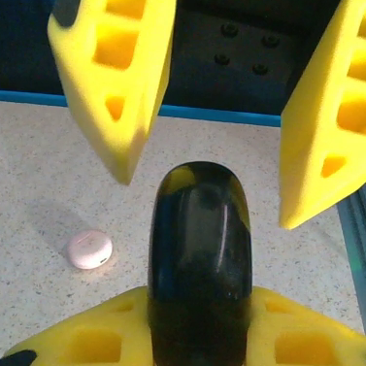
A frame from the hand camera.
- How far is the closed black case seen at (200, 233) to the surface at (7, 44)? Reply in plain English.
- 79.1 cm
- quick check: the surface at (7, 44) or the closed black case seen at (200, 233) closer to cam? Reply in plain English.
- The closed black case seen at (200, 233).
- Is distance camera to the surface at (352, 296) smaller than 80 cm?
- yes
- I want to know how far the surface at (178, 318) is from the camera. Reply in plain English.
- 6.5 cm, roughly.
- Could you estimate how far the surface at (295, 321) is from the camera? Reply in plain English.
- Its depth is about 7.0 cm.
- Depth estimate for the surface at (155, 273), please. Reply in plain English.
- Roughly 6.8 cm from the viewpoint.
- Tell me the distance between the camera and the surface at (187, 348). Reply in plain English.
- Its depth is about 6.5 cm.
